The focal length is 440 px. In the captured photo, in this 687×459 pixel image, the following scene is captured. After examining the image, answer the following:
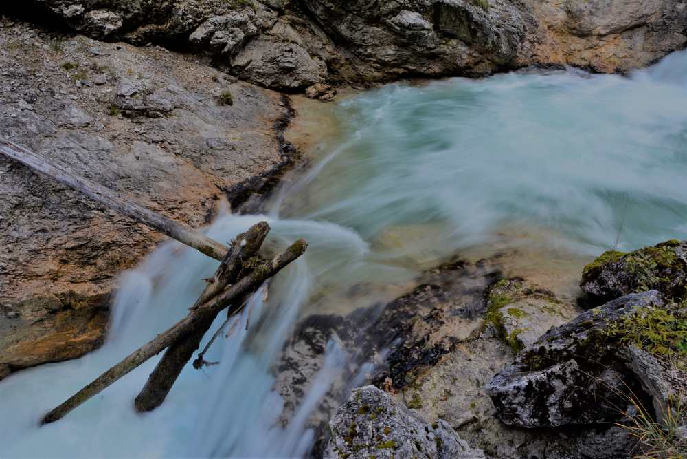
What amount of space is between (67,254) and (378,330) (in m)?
3.86

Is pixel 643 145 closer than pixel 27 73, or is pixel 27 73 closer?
pixel 27 73

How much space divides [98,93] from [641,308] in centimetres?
771

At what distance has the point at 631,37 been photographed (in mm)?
11555

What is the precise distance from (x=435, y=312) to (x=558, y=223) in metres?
2.72

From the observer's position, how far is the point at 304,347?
4.87 m

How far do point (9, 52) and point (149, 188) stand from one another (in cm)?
318

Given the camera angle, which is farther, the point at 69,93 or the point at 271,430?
the point at 69,93

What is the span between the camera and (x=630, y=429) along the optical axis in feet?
9.34

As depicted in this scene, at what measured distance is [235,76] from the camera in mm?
9039

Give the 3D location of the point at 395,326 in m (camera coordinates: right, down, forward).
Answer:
(0.57, 1.07, 4.82)

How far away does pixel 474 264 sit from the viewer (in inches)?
219

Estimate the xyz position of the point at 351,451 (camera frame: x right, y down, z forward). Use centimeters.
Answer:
(5, 143, 282)

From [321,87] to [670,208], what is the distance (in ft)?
22.9

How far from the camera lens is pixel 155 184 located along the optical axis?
20.8ft

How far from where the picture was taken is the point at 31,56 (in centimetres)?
688

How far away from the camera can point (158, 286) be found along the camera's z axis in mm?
5625

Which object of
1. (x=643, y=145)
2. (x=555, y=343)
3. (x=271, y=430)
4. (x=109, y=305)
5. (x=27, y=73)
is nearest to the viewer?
(x=555, y=343)

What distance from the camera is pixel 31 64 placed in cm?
676

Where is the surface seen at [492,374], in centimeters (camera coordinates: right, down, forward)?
(140, 135, 411)

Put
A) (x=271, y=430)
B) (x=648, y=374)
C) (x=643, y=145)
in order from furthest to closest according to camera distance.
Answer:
(x=643, y=145), (x=271, y=430), (x=648, y=374)

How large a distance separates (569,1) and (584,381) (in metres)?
12.2

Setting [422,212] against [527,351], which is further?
[422,212]
